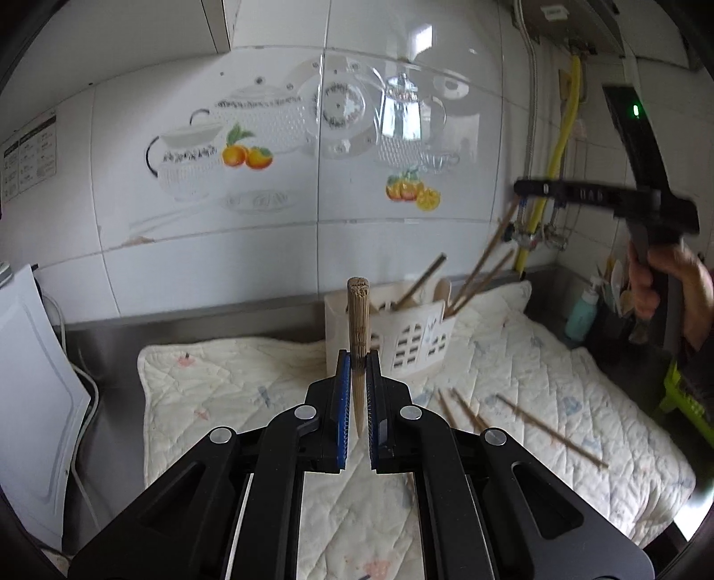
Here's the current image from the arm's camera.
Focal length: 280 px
Query: For this image, determine the depth of the point at <146, 238>.
Result: 28 centimetres
Query: How much distance separates the camera from the quilted mat seen at <213, 384>?
Result: 35 centimetres
Query: delta depth the white utensil holder seen at <411, 339> vs the wooden chopstick seen at <359, 321>?
Result: 23 centimetres
Query: Which one is more distant from the lens: the point at <258, 308> or the point at <246, 199>?
Result: The point at <258, 308>
Query: From where this photo was taken, how far away is the point at <201, 325>?
Result: 34 centimetres
Query: Distance of the quilted mat seen at <213, 384> relative to the white utensil holder seen at <411, 339>?
Result: 30 centimetres
Query: The point at <512, 411>: more than 60 centimetres from the lens or not?
Result: No
